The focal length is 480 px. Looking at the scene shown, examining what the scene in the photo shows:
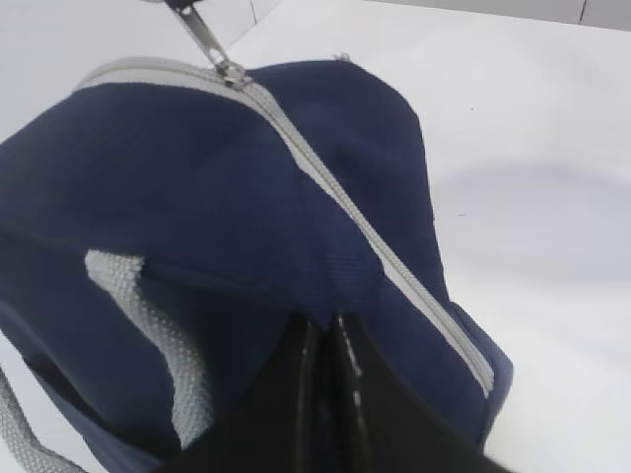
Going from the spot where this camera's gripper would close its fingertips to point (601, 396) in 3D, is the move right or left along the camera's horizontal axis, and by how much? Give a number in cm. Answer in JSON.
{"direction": "right", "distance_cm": 18.2}

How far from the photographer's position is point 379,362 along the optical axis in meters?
0.092

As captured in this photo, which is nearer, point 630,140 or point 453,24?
point 630,140

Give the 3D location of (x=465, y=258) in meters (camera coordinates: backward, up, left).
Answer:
(-0.400, -0.032, -0.124)

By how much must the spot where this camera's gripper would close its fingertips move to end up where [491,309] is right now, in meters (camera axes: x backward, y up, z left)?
(-0.248, -0.032, -0.130)

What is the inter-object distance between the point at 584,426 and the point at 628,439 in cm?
2.5

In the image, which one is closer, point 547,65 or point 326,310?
point 326,310

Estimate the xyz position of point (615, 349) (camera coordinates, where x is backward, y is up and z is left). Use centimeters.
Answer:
(-33.5, -8.8, -20.5)

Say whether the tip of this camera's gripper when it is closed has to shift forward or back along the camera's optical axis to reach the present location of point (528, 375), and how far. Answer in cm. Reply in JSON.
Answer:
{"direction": "forward", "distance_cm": 21.1}

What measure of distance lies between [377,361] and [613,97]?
0.528 meters

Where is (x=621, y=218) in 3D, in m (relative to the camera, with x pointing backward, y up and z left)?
(-0.403, 0.002, -0.252)

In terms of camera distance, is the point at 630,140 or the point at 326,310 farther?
the point at 630,140

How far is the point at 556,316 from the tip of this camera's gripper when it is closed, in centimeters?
29.5

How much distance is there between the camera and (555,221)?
16.21 inches

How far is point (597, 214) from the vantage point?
0.410 meters

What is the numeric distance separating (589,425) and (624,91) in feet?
1.188

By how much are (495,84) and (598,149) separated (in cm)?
14.0

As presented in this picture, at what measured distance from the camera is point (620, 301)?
1.171 ft

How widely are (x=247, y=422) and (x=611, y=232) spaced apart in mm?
409

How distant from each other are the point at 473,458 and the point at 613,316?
1.141 feet

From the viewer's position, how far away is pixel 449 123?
0.515m

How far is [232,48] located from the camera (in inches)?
27.39

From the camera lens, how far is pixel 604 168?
1.446 feet

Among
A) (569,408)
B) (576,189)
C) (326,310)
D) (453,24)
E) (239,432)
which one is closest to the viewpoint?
(239,432)

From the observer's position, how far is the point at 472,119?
0.513 metres

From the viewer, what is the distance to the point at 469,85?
21.80 inches

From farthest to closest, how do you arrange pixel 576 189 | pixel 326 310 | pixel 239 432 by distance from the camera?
pixel 576 189 → pixel 326 310 → pixel 239 432
